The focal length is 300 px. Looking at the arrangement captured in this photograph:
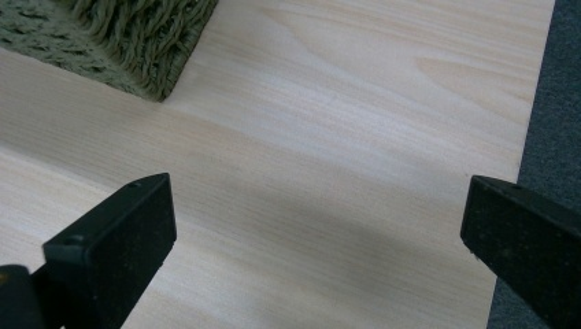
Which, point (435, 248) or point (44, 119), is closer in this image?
point (435, 248)

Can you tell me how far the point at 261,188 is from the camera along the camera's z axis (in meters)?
0.138

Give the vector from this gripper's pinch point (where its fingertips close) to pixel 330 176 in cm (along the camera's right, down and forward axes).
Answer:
(1.0, -0.3, 2.5)

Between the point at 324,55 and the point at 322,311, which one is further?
the point at 324,55

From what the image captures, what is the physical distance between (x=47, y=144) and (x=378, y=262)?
0.169 metres

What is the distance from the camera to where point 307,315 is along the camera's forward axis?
125 millimetres

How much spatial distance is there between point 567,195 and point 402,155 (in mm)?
854

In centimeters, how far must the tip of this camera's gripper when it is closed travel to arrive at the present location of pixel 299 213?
2.6

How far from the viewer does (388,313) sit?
0.123 meters

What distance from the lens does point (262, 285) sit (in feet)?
0.421

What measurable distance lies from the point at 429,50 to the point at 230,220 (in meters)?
0.129

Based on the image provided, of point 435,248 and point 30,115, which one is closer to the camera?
point 435,248

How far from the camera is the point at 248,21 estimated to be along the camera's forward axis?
15.9 cm

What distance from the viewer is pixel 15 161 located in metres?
0.147

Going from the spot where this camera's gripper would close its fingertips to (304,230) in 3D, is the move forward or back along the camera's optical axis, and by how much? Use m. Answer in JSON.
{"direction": "forward", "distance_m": 0.020}

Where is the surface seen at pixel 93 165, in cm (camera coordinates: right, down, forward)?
(-9.5, 0.0, 14.4)

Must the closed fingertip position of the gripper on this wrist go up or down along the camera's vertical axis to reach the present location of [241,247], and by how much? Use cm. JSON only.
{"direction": "down", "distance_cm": 2.8}

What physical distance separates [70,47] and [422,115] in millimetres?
155

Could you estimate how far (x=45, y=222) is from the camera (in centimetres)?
13.9

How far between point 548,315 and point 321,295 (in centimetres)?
7.8

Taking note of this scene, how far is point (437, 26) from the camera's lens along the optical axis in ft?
0.500

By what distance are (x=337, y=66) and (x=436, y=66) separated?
4.9 cm

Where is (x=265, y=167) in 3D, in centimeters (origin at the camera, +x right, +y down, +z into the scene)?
(-1.1, 0.1, 14.0)

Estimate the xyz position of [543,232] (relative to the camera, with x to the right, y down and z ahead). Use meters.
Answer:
(0.057, 0.015, 0.066)

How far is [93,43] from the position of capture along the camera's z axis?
0.103 metres
